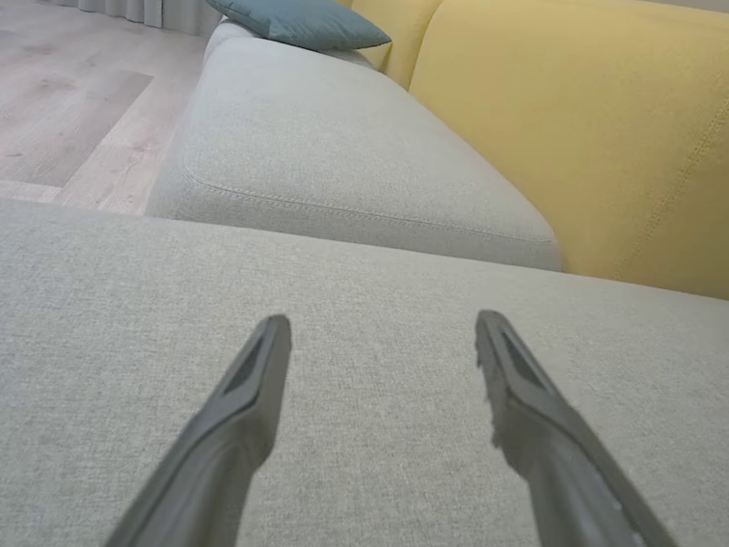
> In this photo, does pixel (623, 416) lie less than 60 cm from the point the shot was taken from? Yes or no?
yes
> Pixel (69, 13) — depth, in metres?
2.815 m or so.
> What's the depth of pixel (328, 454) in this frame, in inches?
The depth is 8.0 in.
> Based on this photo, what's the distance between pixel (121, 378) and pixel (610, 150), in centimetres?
I'd say 69.2 cm.
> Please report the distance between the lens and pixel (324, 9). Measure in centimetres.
Around 159.8 cm.
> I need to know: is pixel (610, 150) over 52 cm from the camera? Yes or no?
yes
